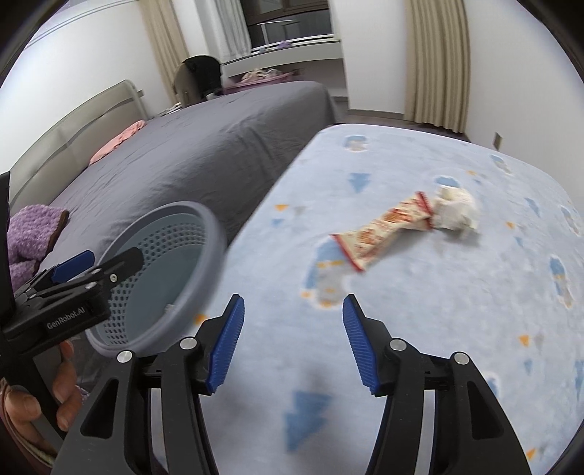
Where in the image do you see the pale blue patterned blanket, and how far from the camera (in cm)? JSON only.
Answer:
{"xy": [450, 298], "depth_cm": 17.5}

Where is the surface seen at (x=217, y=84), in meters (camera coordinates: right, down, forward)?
(-0.702, -1.527, 1.586)

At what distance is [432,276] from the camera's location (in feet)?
0.64

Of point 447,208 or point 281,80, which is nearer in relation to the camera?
point 447,208

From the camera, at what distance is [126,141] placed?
49.34 inches

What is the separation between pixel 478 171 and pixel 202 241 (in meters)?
0.53

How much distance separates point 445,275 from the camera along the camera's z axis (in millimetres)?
192

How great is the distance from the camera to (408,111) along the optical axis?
142.2cm

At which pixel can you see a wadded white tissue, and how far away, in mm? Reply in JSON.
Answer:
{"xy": [456, 212], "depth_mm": 189}

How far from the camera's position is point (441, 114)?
1268 mm

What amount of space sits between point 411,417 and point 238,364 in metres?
0.16

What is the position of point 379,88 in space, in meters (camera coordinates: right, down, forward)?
(0.738, -1.388, 1.463)

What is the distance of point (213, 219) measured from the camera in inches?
11.07

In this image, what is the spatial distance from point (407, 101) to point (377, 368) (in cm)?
200.4

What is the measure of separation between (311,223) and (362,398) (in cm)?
20.0

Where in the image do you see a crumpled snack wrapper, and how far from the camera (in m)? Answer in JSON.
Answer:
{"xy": [383, 228], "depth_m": 0.209}

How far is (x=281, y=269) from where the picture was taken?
0.23 m

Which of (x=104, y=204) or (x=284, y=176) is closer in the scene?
(x=284, y=176)

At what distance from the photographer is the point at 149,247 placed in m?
0.37

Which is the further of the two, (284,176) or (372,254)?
(284,176)
